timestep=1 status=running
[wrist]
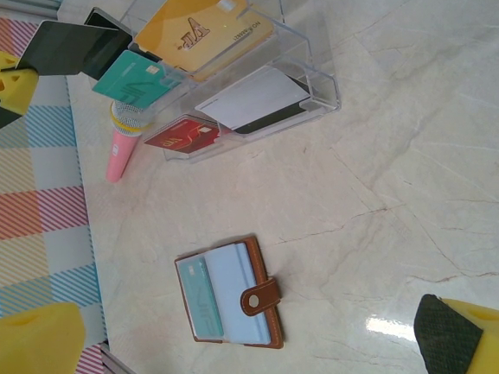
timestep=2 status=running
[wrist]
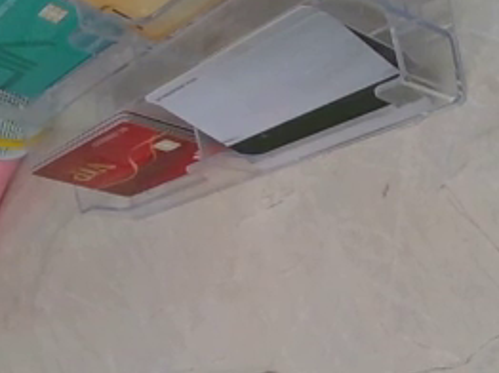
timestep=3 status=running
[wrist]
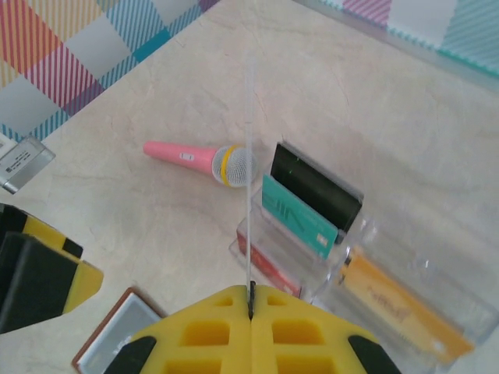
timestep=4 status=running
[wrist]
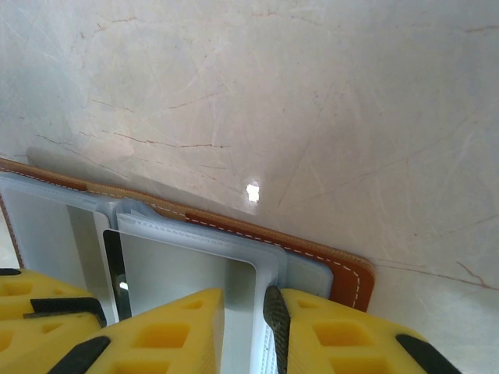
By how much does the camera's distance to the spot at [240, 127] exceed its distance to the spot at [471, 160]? 2.0 cm
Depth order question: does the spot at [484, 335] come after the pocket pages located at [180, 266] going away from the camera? no
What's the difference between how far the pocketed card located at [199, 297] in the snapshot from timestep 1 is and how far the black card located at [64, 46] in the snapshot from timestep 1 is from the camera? 13.1 cm
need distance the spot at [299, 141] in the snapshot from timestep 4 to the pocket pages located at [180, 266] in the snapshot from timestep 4 5.6 cm
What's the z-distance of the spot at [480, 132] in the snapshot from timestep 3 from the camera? 34.8 cm
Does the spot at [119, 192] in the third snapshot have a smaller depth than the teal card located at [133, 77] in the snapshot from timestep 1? no
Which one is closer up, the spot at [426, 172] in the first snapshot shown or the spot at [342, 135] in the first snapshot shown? the spot at [426, 172] in the first snapshot shown
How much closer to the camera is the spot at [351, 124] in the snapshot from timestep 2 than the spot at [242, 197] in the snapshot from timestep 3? 11.6 cm
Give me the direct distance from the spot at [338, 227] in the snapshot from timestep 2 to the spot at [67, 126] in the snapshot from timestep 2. 20.2 cm
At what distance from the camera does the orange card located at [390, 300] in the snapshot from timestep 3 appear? 22.4 cm
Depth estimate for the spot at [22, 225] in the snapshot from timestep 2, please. 48.5 cm
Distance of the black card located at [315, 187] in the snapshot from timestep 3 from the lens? 25.2 cm
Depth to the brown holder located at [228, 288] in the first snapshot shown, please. 34.2 cm
